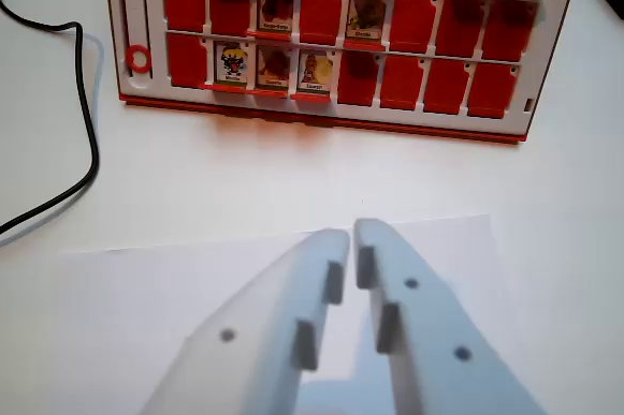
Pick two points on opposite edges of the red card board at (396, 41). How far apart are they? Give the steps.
True size ≈ 30.4 cm
Endpoints: (115, 41), (554, 41)
Apparent size = 554 - 115 = 439 px
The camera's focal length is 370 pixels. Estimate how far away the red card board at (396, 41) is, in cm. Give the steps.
Depth = focal length * true size / apparent size = 370 * 30.4 / 439 = 25.6 cm
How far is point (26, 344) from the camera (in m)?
0.22
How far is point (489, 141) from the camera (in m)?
0.29
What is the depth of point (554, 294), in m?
0.24
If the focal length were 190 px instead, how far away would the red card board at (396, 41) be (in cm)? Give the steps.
Depth = focal length * true size / apparent size = 190 * 30.4 / 439 = 13.2 cm
